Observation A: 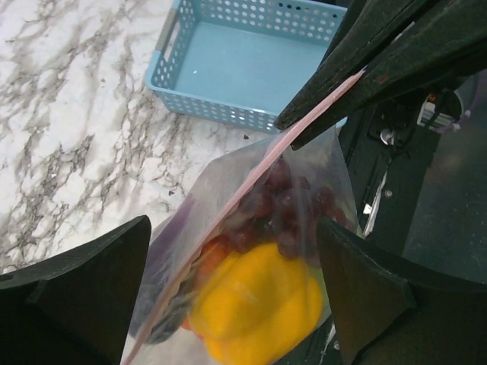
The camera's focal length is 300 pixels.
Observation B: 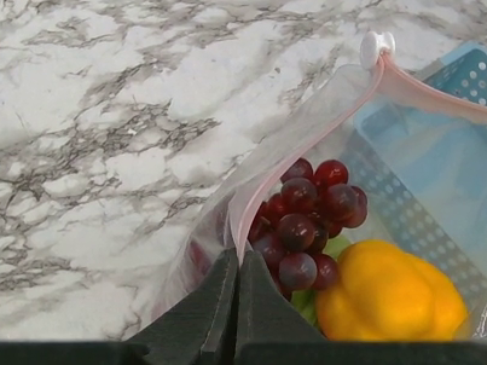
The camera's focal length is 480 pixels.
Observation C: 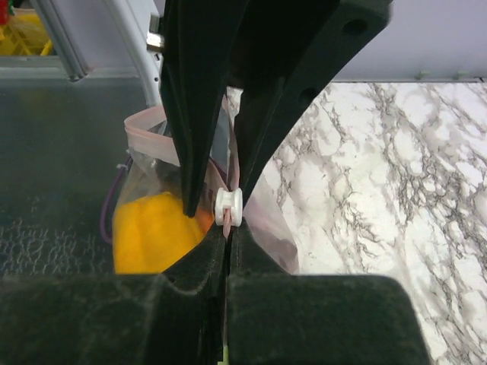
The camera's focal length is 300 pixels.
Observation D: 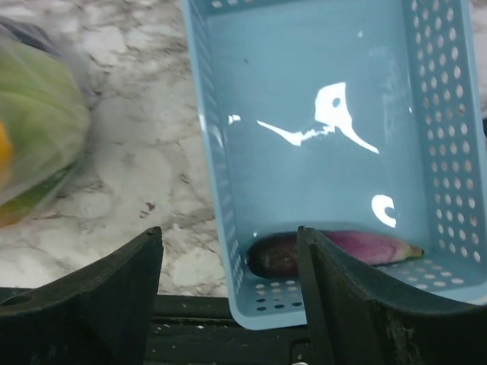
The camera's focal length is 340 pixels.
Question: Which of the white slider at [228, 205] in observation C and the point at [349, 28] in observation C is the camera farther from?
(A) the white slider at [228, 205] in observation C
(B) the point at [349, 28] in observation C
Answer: (A) the white slider at [228, 205] in observation C

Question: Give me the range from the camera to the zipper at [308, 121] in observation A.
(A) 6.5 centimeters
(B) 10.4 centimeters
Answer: (B) 10.4 centimeters

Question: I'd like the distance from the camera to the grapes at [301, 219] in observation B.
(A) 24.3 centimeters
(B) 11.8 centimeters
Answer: (A) 24.3 centimeters

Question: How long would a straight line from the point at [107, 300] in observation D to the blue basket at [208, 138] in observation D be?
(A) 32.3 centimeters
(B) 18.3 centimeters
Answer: (B) 18.3 centimeters

